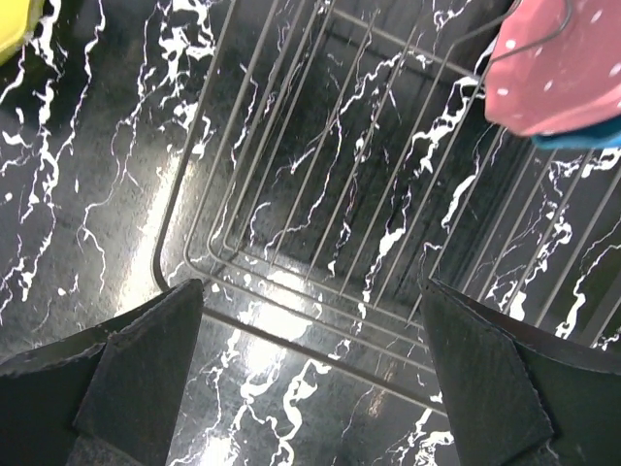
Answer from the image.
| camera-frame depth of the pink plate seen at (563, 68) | 21.6 cm |
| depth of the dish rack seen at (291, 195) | 31.6 cm |
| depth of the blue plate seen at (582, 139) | 19.5 cm |
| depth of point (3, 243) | 32.4 cm |
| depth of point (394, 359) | 34.2 cm |
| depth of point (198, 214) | 31.9 cm |
